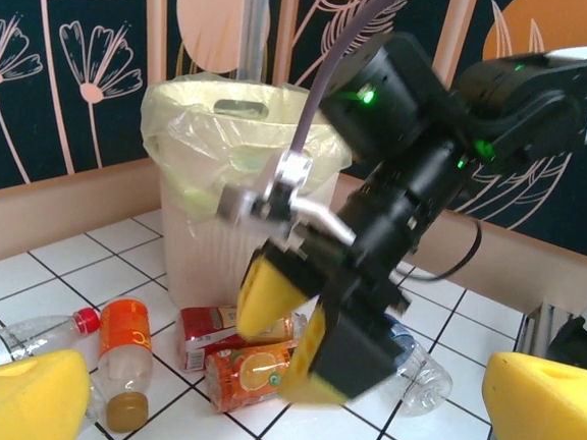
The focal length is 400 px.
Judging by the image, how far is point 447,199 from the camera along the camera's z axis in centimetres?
28.3

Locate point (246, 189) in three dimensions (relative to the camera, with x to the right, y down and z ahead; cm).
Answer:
(-2.8, -1.8, 23.6)

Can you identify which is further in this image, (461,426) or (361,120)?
(461,426)

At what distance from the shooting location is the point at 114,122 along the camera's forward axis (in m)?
0.720

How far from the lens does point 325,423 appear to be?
449 millimetres

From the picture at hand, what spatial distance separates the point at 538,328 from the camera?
0.676 metres

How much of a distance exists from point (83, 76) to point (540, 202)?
2.631 ft

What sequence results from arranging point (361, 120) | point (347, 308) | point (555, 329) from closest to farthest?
point (347, 308) → point (361, 120) → point (555, 329)

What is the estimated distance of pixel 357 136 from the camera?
260 millimetres

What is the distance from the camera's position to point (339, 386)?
0.736 ft

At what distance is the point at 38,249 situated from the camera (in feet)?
2.157

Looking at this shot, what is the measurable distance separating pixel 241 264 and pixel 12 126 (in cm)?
40.9

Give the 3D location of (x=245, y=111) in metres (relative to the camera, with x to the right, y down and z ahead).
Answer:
(-0.079, -0.176, 0.653)

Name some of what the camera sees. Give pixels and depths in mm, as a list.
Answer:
- bin (221, 171): 432 mm
- orange-labelled bottle (252, 370): 432 mm

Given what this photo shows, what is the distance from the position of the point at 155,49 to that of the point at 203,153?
43.4 cm

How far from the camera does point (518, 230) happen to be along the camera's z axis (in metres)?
0.744

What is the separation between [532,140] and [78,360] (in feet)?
0.877

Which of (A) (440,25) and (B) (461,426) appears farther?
(A) (440,25)
